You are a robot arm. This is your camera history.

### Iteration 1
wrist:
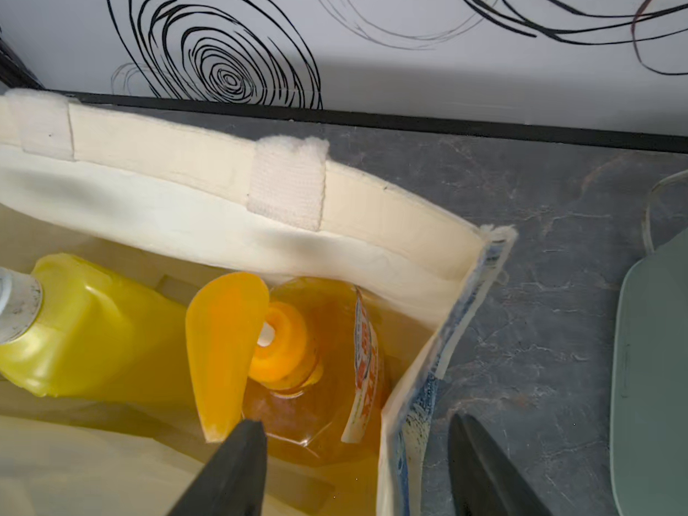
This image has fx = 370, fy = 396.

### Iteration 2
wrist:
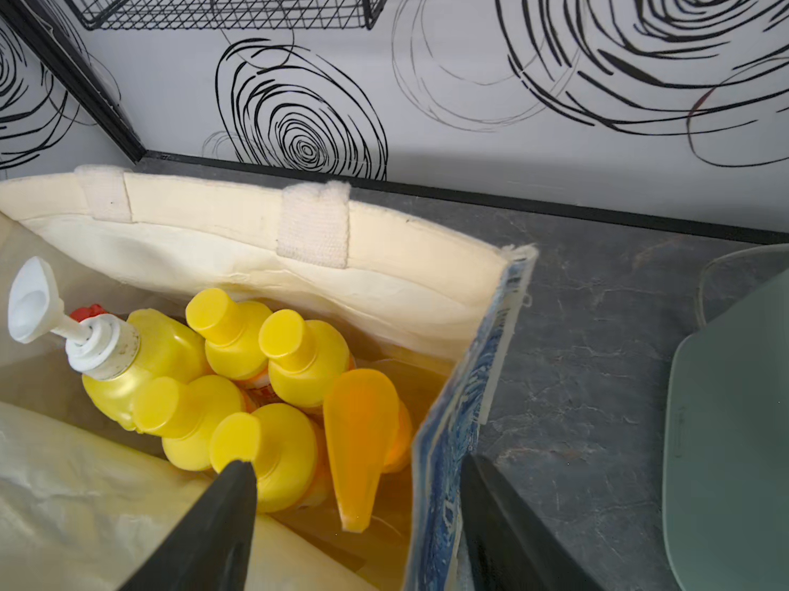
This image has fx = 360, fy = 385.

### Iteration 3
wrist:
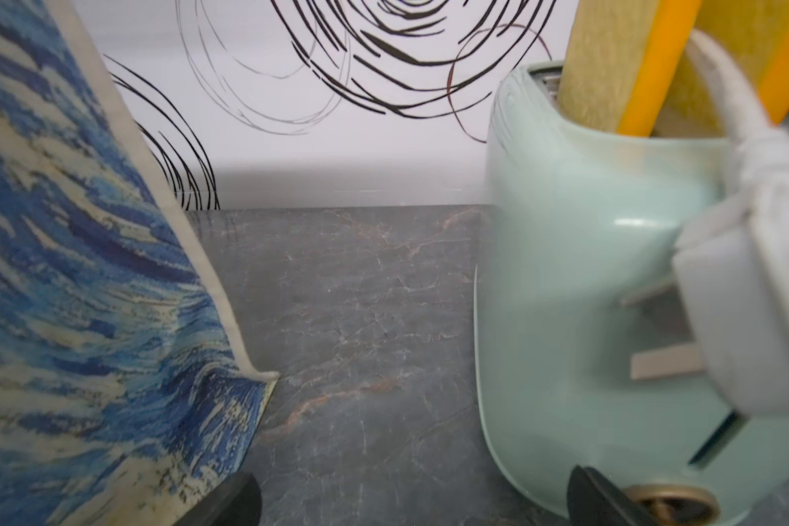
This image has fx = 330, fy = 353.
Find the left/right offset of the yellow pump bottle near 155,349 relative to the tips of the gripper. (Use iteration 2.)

Roughly 134 millimetres to the left for the yellow pump bottle near 155,349.

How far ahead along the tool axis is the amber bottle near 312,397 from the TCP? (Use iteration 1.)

Roughly 62 millimetres.

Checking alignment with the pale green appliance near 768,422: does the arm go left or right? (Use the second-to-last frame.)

For the pale green appliance near 768,422, it's right.

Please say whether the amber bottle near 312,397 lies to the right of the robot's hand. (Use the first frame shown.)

no

